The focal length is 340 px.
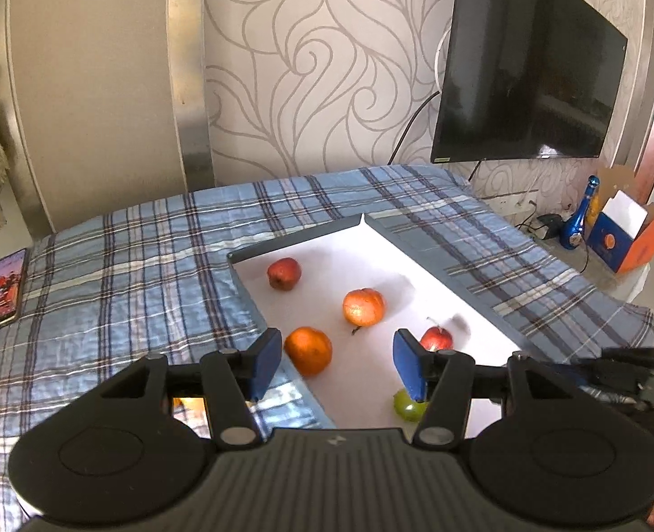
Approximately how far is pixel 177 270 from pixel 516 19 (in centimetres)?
82.2

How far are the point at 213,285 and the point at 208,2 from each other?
1.507ft

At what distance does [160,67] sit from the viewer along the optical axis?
40.6cm

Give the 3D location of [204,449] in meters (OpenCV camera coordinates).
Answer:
(-0.024, 0.036, 0.055)

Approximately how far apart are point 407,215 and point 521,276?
7.38 inches

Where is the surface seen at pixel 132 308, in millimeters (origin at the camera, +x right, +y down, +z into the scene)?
(-212, 46, 320)

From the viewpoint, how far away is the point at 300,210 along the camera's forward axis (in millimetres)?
477

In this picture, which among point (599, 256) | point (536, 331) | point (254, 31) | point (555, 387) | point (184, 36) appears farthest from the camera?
point (599, 256)

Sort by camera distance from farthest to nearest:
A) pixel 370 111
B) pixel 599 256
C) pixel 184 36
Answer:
pixel 599 256 > pixel 370 111 > pixel 184 36

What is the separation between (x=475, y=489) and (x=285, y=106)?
640 millimetres

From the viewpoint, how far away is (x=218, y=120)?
0.546m

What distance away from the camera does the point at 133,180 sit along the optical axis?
0.498m

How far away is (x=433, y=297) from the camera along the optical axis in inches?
13.25

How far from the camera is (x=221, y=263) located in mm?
382

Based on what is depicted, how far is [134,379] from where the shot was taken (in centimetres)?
8.2

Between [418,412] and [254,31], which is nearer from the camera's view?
[418,412]

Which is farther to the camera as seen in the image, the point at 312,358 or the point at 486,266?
the point at 486,266

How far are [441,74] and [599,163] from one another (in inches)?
45.16

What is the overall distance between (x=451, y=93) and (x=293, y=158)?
1.164ft

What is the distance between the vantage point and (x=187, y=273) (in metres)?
0.366

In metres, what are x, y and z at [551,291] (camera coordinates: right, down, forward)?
(0.280, 0.033, 0.352)

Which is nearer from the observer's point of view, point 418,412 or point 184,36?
point 418,412

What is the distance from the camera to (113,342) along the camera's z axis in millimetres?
283
